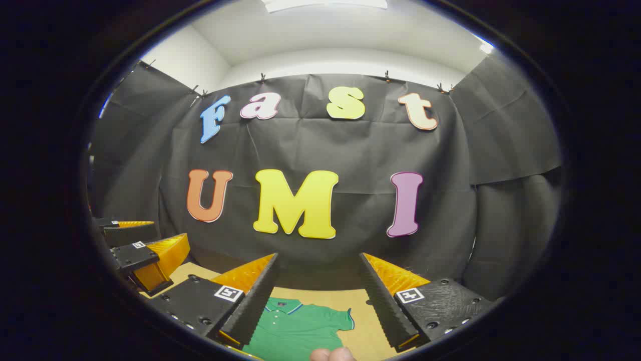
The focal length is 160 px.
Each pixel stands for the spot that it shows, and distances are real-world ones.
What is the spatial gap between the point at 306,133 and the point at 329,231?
1.676 ft

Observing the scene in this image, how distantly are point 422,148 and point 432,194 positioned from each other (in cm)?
25.8

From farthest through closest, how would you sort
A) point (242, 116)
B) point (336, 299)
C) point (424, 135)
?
point (242, 116) > point (424, 135) > point (336, 299)

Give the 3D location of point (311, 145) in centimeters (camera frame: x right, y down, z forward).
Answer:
(-4.7, -20.2, 69.9)

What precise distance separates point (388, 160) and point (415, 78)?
0.99 metres

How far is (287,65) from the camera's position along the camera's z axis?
935 millimetres

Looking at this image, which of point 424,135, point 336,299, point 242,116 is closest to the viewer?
point 336,299

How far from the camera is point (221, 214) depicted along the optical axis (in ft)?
2.04

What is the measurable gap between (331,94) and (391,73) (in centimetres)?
62.3

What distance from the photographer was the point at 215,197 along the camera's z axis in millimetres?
638

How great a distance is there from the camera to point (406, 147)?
2.223 ft

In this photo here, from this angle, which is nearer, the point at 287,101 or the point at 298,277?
the point at 298,277

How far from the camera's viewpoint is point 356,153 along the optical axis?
681 millimetres

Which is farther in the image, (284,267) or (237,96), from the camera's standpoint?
(237,96)

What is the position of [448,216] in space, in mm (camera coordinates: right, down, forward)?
(605, 169, 569)

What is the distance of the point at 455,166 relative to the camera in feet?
2.01

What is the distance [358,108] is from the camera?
763 mm

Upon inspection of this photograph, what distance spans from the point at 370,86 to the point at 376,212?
2.841 ft

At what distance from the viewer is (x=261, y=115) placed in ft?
2.46

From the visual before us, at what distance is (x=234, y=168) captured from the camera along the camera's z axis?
0.68 meters

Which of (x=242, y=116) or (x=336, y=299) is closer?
(x=336, y=299)

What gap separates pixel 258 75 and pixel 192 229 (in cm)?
132.5

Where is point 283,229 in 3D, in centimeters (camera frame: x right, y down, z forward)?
(-15.6, 20.5, 61.6)
